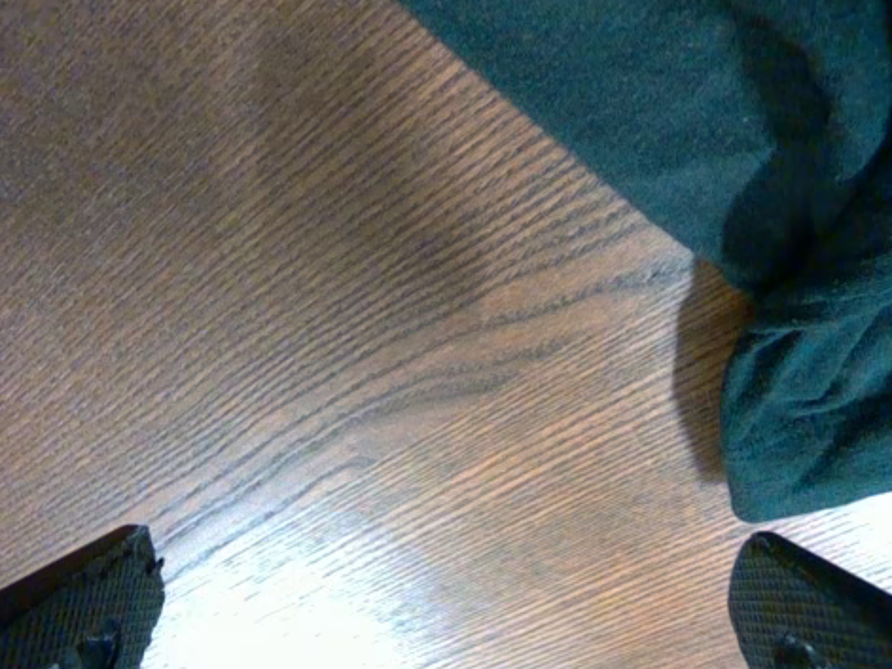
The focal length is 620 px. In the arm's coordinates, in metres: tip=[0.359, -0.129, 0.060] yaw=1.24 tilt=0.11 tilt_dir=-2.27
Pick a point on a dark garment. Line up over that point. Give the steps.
Dark garment: at (819, 129)
Where the gripper would land: (475, 369)
Offset right in the image ≈ 0.065 m
Offset up in the image ≈ 0.060 m
Image right, in the arm's axes = (cos(yaw), sin(yaw)) = (cos(1.24), sin(1.24)) = (0.325, 0.946)
Image up, in the arm's axes = (-sin(yaw), cos(yaw)) = (-0.946, 0.325)
Move = offset right × image right + offset up × image up = 0.065 × (0.325, 0.946) + 0.060 × (-0.946, 0.325) = (-0.036, 0.081) m
Goal = tip + move = (0.359, -0.129) + (-0.036, 0.081) = (0.323, -0.048) m
Length of the move = √((-0.036)² + 0.081²) = 0.089 m
Already lined up (within 0.02 m)? 0.089 ≥ 0.02, so no
